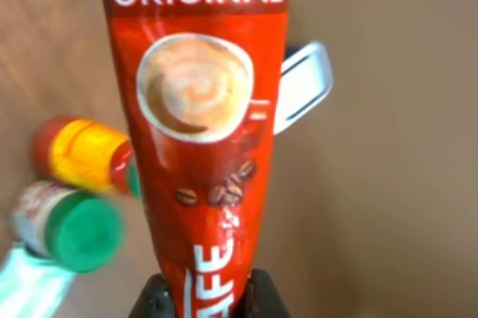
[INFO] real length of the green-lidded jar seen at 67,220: 10 centimetres.
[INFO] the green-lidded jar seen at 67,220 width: 6 centimetres.
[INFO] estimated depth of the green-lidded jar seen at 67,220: 35 centimetres.
